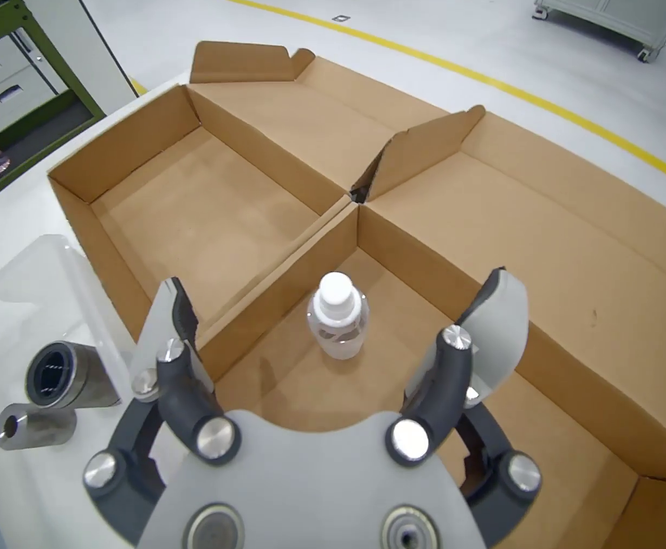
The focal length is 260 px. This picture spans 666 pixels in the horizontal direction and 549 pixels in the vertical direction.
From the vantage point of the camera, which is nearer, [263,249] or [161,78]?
[263,249]

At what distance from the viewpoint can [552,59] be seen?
1.477m

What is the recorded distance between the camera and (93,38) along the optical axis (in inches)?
46.44

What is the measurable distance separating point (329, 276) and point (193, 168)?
33.8 centimetres

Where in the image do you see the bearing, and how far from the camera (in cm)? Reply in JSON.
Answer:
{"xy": [56, 373], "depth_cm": 19.6}

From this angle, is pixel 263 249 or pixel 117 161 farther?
pixel 117 161

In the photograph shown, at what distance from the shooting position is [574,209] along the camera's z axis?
0.912ft

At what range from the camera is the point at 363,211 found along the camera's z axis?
0.748 ft

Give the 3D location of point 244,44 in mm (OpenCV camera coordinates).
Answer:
(-133, -345, 347)

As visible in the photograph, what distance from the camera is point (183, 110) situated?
1.155ft

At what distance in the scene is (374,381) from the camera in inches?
9.09

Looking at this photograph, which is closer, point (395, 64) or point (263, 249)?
point (263, 249)

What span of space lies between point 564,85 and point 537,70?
192mm

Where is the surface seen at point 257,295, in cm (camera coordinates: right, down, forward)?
(-5.9, 1.5, 20.0)

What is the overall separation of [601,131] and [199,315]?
1924 millimetres

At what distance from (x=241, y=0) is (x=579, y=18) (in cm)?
295.2

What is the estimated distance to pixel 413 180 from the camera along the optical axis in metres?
0.258

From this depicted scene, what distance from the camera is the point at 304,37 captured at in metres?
1.690
